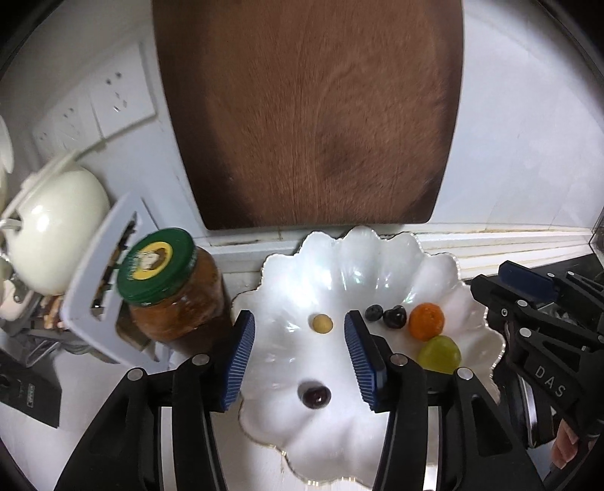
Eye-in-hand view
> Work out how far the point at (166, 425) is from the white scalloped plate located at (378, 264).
33.9 cm
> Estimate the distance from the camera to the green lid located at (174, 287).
15.6 cm
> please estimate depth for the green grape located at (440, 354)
18.4 cm
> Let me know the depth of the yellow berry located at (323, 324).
25.0 cm
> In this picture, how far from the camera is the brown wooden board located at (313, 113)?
16.6 cm
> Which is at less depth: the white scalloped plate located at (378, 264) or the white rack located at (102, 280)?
the white rack
